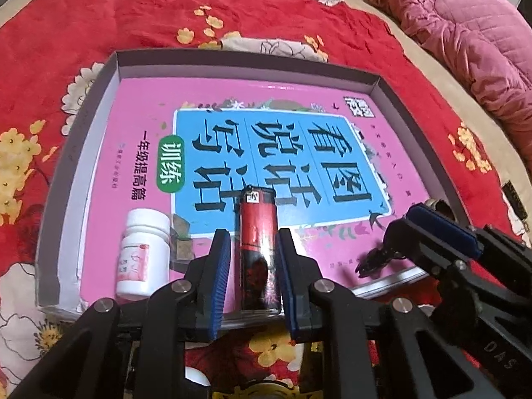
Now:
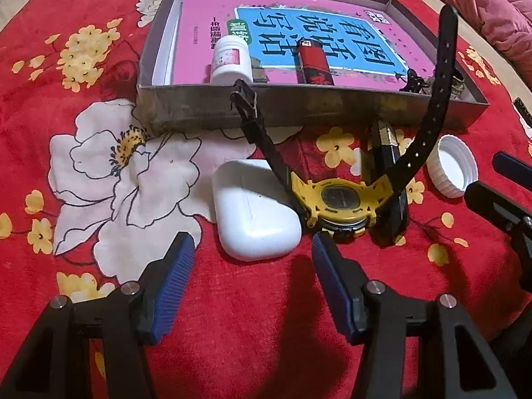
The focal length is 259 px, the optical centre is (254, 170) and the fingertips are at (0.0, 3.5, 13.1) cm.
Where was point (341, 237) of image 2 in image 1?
out of view
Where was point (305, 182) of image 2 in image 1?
[231, 392]
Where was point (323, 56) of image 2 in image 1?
[272, 217]
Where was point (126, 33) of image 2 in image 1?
[48, 146]
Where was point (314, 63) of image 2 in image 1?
[256, 240]
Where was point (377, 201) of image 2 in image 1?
out of view
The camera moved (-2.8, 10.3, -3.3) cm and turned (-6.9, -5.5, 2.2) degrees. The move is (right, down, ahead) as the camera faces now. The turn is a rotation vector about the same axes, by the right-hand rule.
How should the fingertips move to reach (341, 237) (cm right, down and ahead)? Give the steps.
Same point in image 1: out of view, so can't triangulate
Depth ≈ 13.2 cm
Right of the camera ≈ 4.7 cm
Down from the camera ≈ 3.6 cm
Offset = (right, down, depth) − fingertips = (4.7, 3.6, 13.2) − (0.0, 3.5, 13.1) = (4.7, 0.1, 0.1) cm
Would the fingertips close on that exact spot? maybe
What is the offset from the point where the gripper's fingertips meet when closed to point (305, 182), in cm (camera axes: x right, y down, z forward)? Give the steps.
Same point in image 1: (231, 392)
Lens distortion: too large to triangulate
Depth ≈ 15.8 cm
Right of the camera = (x − centre x) × depth / focal length = (305 − 254) × 15.8 / 259 = 3.1 cm
Down from the camera = (y − centre y) × depth / focal length = (182 − 170) × 15.8 / 259 = 0.7 cm
Offset = (right, down, depth) − fingertips = (3.1, 0.7, 15.8) − (0.0, 3.5, 13.1) = (3.1, -2.8, 2.7) cm
Would the fingertips close on that exact spot? no
